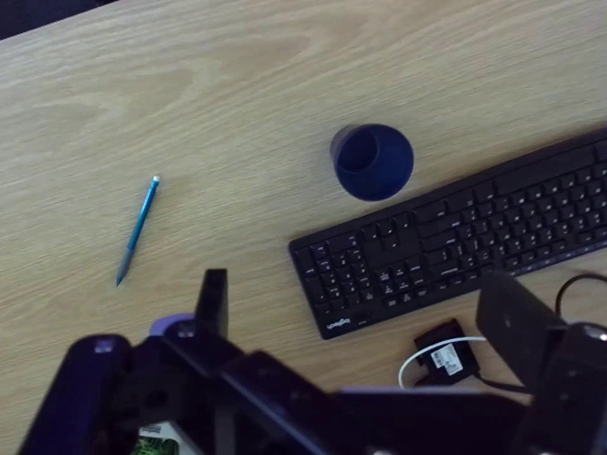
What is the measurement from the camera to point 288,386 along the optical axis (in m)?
0.09

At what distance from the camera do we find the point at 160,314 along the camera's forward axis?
1.885 feet

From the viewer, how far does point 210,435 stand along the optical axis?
10.1cm

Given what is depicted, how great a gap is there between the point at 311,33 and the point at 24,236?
1.291ft

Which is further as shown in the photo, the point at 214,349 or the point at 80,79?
the point at 80,79

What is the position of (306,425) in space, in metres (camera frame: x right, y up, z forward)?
(0.000, -0.033, 0.078)

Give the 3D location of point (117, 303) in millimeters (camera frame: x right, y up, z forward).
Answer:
(-231, -95, 559)

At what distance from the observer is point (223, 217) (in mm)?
540

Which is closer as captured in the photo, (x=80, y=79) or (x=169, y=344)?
(x=169, y=344)

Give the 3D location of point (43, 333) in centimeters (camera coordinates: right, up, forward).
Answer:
(-32.6, -13.4, 55.9)

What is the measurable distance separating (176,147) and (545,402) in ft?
1.55

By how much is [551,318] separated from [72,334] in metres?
0.57

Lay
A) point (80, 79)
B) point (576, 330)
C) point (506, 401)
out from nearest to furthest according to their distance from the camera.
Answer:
point (506, 401), point (576, 330), point (80, 79)

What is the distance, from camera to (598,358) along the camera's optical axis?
0.11 m

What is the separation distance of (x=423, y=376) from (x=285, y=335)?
0.20m

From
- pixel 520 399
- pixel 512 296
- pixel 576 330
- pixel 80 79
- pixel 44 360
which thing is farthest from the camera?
pixel 520 399

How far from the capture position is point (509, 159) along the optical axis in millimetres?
564

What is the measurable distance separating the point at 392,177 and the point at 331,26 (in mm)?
169

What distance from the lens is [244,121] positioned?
50.5cm

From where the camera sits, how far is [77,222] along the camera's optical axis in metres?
0.52

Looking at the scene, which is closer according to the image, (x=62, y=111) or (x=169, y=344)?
(x=169, y=344)

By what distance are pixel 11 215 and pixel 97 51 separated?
0.21m

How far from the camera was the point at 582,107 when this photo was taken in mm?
555
